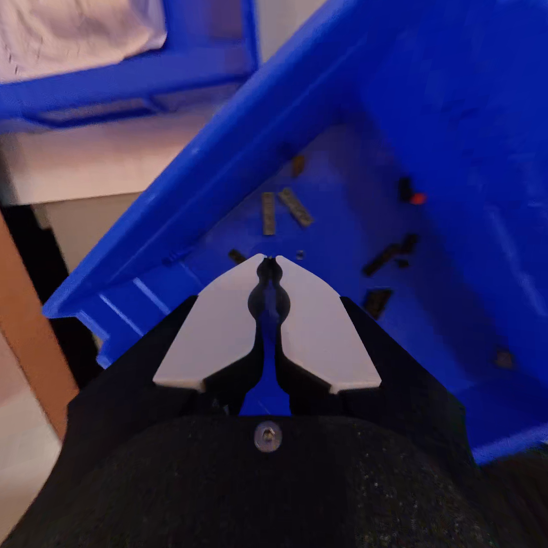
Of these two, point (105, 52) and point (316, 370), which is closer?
point (316, 370)

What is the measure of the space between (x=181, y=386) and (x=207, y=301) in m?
0.04

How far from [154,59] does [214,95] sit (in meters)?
0.03

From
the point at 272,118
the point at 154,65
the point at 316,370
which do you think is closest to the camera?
the point at 316,370

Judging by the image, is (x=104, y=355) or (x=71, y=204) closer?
(x=104, y=355)

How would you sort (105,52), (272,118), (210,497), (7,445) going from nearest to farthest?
(210,497) → (272,118) → (105,52) → (7,445)

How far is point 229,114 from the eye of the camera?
0.257 feet

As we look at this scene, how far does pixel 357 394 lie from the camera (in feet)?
0.20

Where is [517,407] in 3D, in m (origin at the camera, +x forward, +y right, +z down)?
(0.187, 0.194, 0.107)

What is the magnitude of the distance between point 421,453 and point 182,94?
0.584ft

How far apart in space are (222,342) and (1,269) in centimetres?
21.4

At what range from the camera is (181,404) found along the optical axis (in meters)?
0.06

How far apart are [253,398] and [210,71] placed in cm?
21.3

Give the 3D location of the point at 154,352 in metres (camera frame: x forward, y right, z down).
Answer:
(0.070, -0.036, 0.024)

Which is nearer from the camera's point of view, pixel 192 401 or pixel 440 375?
pixel 192 401

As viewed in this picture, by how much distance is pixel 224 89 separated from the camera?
0.425 feet

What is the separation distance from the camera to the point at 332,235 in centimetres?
18.6

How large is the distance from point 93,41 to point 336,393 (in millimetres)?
227

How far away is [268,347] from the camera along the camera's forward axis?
22.6cm

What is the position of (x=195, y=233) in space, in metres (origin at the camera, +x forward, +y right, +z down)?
(0.173, -0.058, -0.029)

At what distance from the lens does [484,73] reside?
87 millimetres

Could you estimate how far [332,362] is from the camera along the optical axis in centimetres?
6.9

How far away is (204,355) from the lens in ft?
0.23
